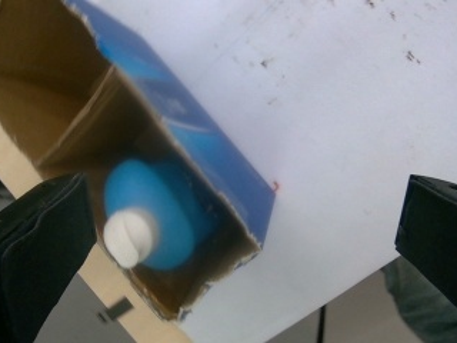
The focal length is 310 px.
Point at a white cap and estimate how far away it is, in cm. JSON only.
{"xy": [130, 232], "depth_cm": 17.7}
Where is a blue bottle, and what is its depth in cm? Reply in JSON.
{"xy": [160, 209], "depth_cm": 19.9}
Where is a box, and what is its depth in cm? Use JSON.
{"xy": [76, 82], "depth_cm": 34.5}
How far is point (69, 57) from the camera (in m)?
0.308
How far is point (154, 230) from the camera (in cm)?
18.7
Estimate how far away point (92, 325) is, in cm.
126.1
